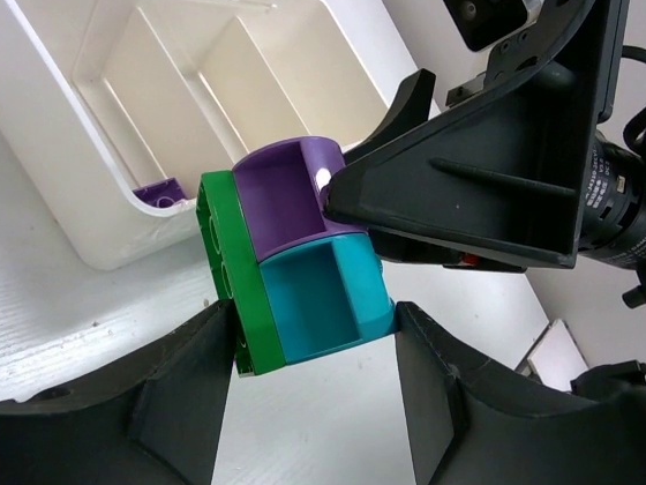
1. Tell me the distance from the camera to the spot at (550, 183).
~15.2 centimeters
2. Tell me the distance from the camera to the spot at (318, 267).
~12.8 centimeters
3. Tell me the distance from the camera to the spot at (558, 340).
~68.5 centimeters
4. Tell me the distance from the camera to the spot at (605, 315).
~69.1 centimeters
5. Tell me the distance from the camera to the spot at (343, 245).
~12.7 centimeters
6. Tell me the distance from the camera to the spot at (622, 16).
~15.5 centimeters
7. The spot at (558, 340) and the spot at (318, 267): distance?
~68.5 centimeters
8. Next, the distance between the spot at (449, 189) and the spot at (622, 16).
~9.0 centimeters
